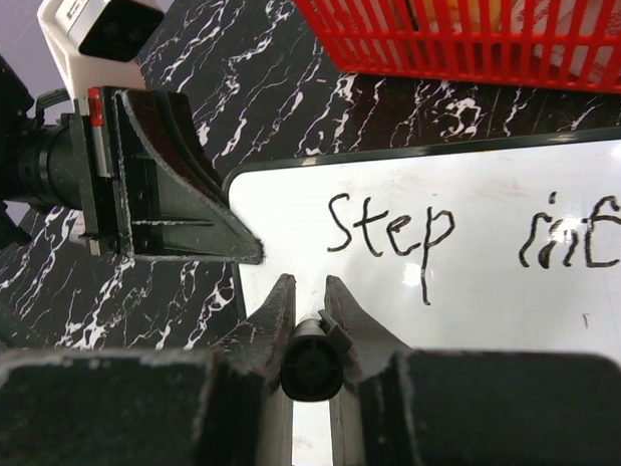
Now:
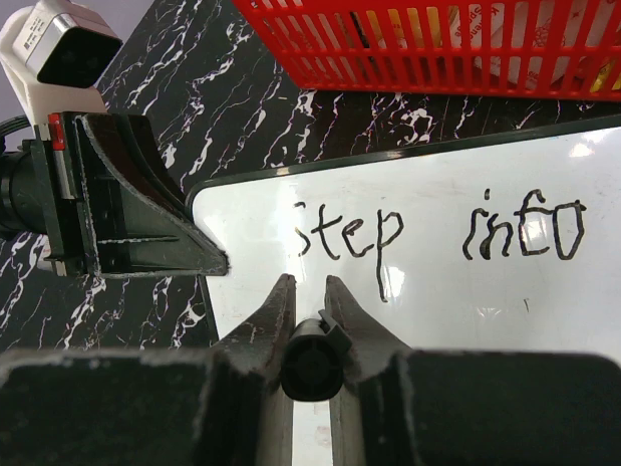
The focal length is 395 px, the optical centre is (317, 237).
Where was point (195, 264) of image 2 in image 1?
[228, 251]
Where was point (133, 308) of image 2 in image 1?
[161, 287]
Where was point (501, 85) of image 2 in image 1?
[560, 77]
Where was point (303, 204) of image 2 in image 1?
[347, 196]
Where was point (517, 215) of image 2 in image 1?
[584, 223]
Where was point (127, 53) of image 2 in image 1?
[164, 28]
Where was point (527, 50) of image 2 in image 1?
[596, 39]
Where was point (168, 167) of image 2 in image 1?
[203, 147]
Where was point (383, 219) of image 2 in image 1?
[433, 217]
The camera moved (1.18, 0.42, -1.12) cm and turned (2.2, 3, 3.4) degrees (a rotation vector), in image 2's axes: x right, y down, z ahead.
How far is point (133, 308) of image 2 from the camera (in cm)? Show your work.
Same point in image 1: (161, 287)
Lens distortion: small
Without the rotation = (161, 287) rotated by (-2.2, -3, -3.4) degrees = (139, 314)
Parallax in x = 139 - 133 = 6 px, too small to triangulate
Depth ≈ 40.7 cm
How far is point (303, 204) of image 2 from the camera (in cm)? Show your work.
Same point in image 1: (347, 196)
Lens distortion: small
Without the rotation = (347, 196) rotated by (-2.2, -3, -3.4) degrees = (324, 210)
Parallax in x = 324 - 303 = 21 px
Pixels from centre = 324 - 317 = 7 px
Depth = (focal length * move right - pixels from centre * move ahead) / parallax = (395 * 1.18 - 7 * (-1.12)) / 21 = (466.1 - (-7.84)) / 21 = 473.94 / 21 = 22.6 cm
